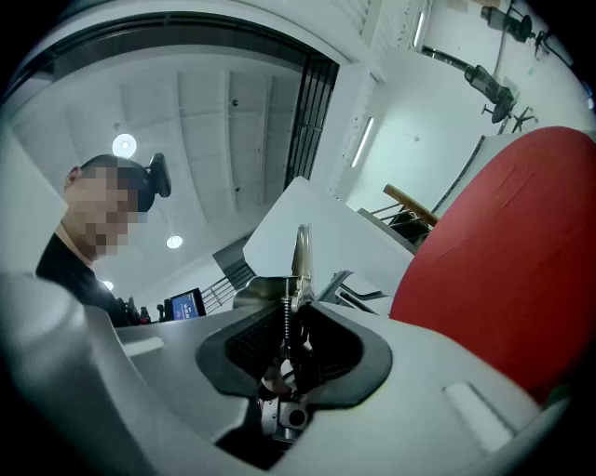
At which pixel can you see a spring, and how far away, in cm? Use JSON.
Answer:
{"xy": [287, 321], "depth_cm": 9.7}

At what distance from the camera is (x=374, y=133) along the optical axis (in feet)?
9.38

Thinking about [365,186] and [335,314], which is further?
[365,186]

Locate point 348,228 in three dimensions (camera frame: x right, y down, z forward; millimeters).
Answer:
(486, -62, 1326)

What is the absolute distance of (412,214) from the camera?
226.9 cm

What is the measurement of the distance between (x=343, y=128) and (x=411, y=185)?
2246mm

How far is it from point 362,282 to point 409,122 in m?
3.74

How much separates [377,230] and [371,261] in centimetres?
30.7

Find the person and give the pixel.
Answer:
(101, 200)

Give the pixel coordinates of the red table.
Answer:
(504, 270)

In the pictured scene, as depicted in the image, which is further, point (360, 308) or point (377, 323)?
point (360, 308)

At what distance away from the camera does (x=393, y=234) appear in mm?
1220

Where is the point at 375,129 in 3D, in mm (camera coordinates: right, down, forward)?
(1933, -2649, 2787)

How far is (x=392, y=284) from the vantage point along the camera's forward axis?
112.5cm

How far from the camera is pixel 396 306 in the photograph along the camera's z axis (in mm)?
586

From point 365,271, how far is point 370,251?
21.7cm

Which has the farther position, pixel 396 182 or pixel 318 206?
pixel 396 182

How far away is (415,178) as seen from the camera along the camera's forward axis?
9.107 feet

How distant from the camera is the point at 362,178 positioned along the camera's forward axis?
148.26 inches

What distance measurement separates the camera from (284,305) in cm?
9.8
